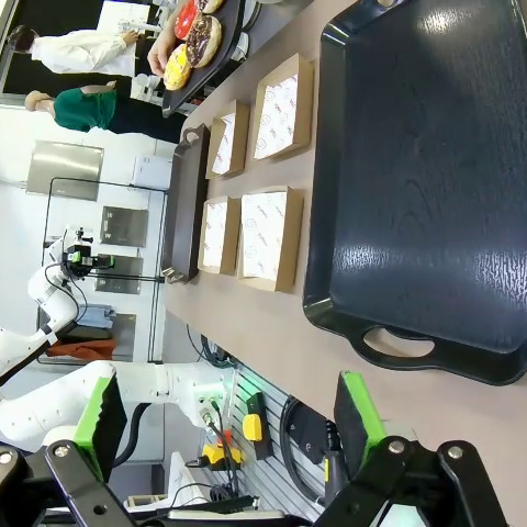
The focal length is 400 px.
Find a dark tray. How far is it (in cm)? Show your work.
Position in the image: (188, 183)
Endpoints: (176, 280), (195, 128)
Apparent size = sqrt((195 - 176)^2 + (280 - 128)^2) = 153 px
Physical size ≈ 38.9 cm
Depth = focal length * physical size / apparent size = 400 * 38.9 / 153 = 101.7 cm
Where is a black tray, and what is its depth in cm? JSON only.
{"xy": [429, 247], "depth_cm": 31.5}
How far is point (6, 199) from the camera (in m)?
3.517
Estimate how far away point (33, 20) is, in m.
3.212
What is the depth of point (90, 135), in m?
3.785
